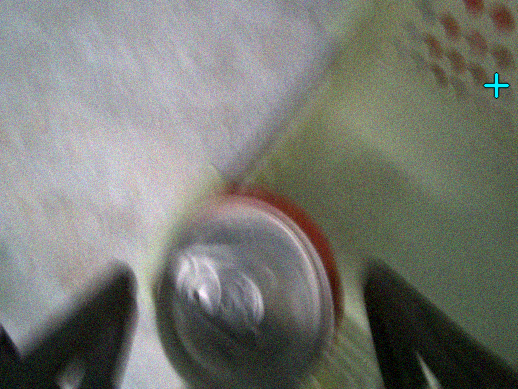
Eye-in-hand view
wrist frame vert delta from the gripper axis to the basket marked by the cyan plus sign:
0.07 m up
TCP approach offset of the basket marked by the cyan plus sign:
0.09 m
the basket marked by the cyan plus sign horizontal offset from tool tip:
0.15 m right
